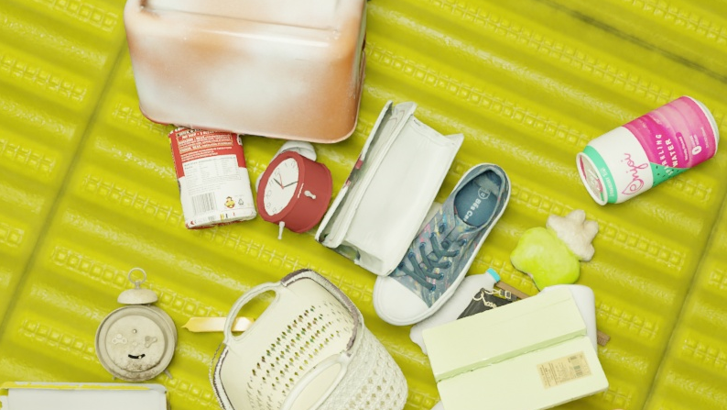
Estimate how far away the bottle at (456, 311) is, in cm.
107.0
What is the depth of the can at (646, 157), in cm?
107.3
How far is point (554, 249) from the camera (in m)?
1.062
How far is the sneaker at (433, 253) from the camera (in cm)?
100.1
